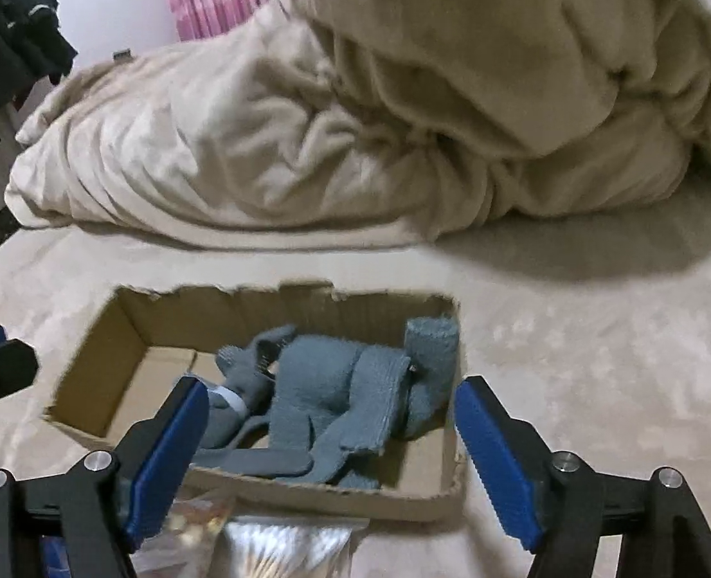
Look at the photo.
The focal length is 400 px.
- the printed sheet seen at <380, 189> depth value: no printed sheet visible
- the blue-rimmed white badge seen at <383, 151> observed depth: no blue-rimmed white badge in this image
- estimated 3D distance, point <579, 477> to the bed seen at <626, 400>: 8in
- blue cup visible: no
